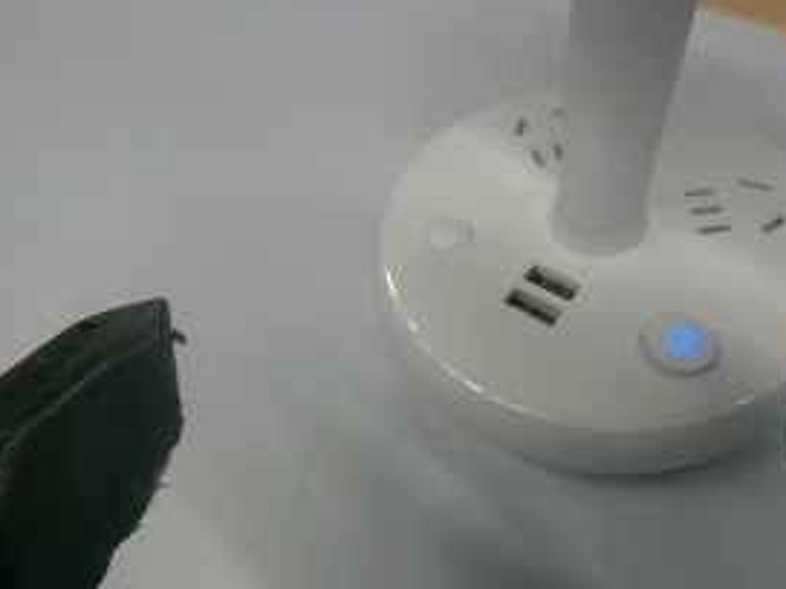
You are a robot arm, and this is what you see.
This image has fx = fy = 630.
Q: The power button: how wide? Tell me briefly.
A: Somewhere near 16 millimeters.
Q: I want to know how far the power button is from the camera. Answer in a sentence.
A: It's 139 millimeters away.
